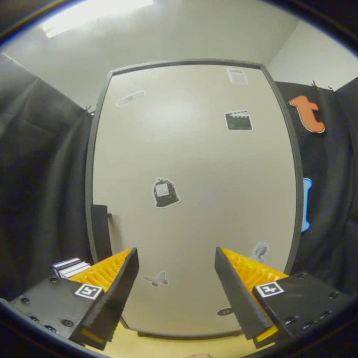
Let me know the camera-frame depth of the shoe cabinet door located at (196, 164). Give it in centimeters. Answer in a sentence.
The shoe cabinet door located at (196, 164) is at a depth of 24 centimeters.
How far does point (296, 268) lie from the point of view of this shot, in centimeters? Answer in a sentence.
From the lens, point (296, 268) is about 55 centimeters away.
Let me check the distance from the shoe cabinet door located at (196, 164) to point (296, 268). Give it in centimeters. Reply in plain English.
Straight-line distance, the shoe cabinet door located at (196, 164) to point (296, 268): 87 centimeters.
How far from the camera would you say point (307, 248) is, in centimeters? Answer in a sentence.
The estimated depth of point (307, 248) from the camera is 55 centimeters.
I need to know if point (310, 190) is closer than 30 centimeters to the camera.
No
